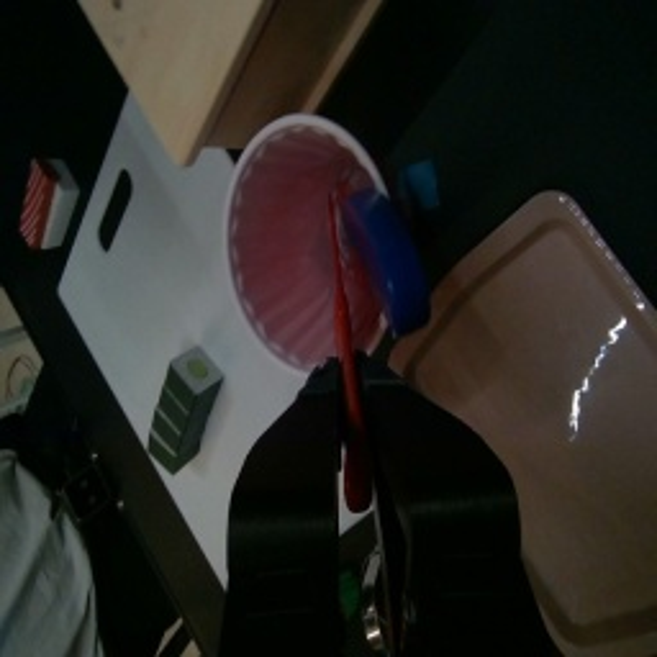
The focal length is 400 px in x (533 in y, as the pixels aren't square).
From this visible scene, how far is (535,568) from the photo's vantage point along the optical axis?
10.60 inches

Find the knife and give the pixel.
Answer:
(347, 347)

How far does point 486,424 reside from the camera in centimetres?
27.0

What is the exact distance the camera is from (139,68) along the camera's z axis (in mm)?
230

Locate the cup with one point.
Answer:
(288,219)
